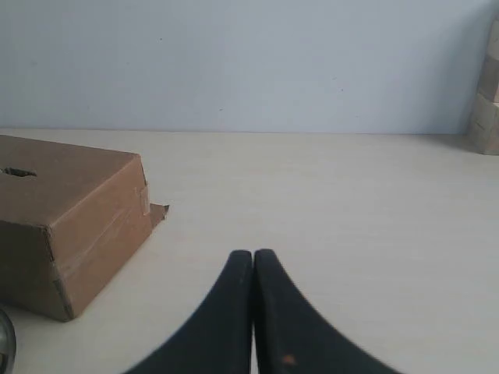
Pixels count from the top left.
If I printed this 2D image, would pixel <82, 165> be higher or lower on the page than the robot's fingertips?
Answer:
higher
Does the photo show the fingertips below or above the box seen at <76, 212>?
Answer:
below
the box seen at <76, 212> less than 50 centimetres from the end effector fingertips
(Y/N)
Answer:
Y
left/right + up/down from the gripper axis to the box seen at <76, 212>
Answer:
14.6 centimetres left, then 7.4 centimetres down
